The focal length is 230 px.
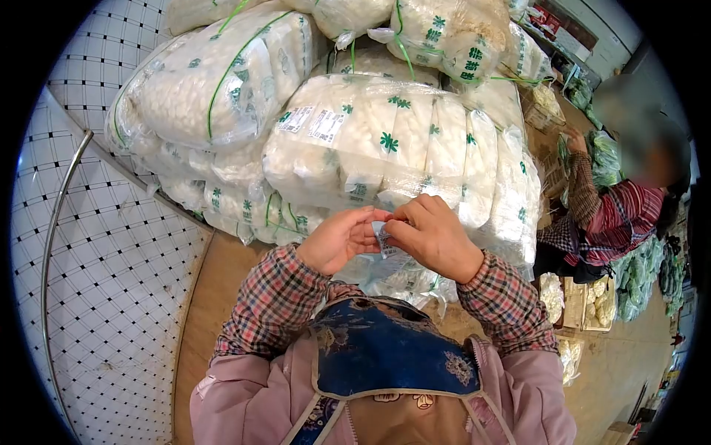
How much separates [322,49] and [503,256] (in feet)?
2.21

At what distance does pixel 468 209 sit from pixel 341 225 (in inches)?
8.82

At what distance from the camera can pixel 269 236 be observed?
2.840ft

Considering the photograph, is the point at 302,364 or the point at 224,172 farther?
the point at 224,172

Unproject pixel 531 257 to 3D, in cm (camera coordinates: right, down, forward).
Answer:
(35.9, 4.4, 37.4)

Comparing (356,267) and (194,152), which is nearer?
(194,152)

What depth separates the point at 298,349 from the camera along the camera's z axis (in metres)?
0.24

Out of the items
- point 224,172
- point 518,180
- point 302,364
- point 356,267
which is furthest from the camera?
point 356,267

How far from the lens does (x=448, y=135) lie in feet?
1.19

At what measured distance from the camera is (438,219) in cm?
23.9

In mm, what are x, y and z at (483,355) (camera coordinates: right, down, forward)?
(159, 152, 230)

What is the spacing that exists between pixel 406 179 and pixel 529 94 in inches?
97.25

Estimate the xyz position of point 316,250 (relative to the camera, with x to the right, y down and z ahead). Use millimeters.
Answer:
(-47, 16, 247)

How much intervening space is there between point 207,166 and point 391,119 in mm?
392

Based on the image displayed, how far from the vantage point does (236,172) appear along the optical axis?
0.40 m

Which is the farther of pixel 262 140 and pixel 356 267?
pixel 356 267

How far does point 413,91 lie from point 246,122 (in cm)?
31.7

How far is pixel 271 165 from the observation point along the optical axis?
0.37 m

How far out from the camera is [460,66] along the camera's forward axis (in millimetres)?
336

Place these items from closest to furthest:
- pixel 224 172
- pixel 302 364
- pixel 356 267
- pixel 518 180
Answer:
pixel 302 364, pixel 518 180, pixel 224 172, pixel 356 267

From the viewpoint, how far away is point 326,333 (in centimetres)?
27.7

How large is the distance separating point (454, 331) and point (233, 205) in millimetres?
1281

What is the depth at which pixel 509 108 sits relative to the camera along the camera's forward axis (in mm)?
456
